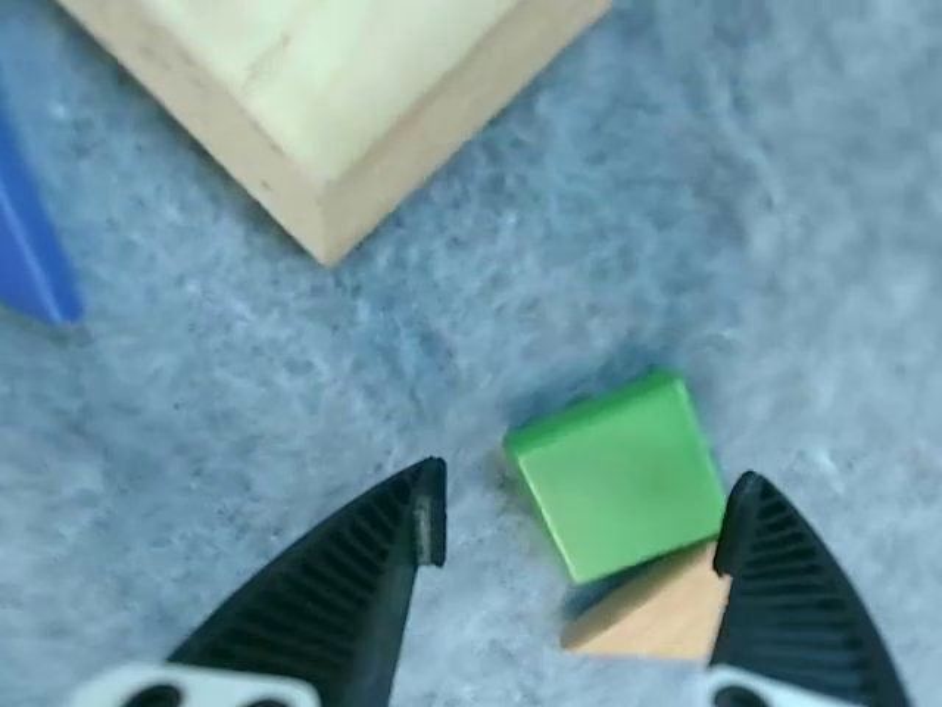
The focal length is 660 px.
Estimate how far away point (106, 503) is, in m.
0.137
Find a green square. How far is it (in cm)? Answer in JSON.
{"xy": [620, 475], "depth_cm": 12.5}
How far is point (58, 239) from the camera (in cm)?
11.8
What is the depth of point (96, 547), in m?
0.140
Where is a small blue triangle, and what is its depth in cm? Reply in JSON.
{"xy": [37, 280], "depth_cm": 11.3}
